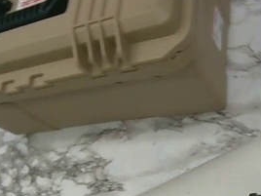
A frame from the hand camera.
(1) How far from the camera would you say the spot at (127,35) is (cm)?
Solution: Maybe 39.9 centimeters.
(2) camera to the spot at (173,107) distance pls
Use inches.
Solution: It's roughly 21.1 inches from the lens.
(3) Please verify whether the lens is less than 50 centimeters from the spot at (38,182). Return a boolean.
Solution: false
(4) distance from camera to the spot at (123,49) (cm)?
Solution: 39.6 centimeters, roughly.
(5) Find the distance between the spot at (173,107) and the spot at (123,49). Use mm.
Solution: Straight line: 168 millimeters.
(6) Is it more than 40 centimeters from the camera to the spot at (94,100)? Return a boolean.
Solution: true
